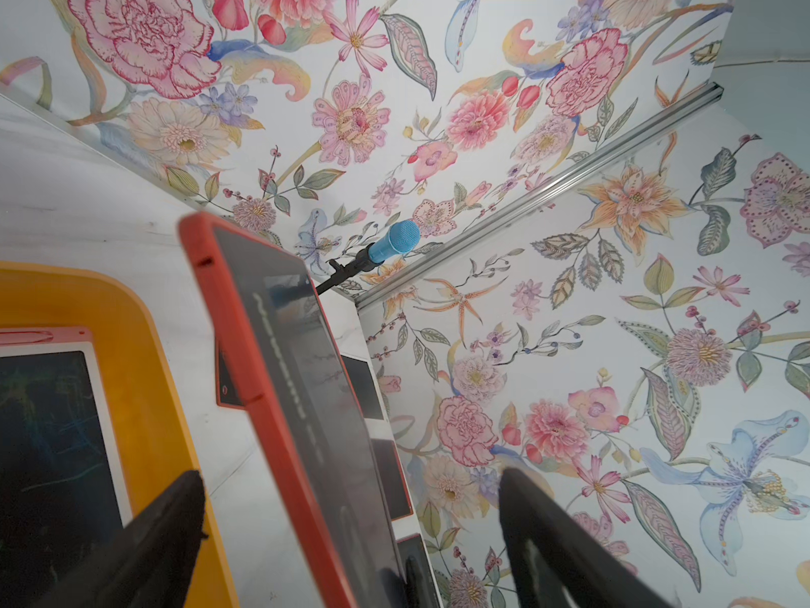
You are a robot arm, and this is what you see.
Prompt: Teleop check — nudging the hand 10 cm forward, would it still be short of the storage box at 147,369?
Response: yes

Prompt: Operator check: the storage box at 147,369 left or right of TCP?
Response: left

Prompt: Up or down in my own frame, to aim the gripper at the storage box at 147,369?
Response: down

